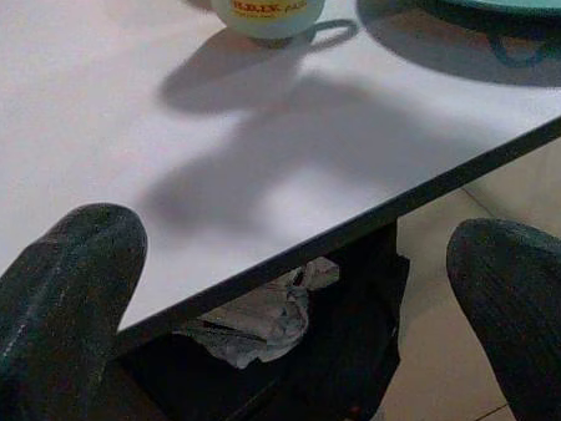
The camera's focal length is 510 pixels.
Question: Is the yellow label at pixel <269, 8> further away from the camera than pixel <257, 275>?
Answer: yes

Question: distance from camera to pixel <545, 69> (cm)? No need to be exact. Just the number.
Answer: 27

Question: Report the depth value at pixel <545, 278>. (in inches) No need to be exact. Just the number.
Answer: 3

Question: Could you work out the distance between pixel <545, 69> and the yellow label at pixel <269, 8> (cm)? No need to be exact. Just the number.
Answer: 15

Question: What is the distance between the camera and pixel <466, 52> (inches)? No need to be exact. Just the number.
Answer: 11

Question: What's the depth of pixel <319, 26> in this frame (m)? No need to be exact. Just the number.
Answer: 0.31

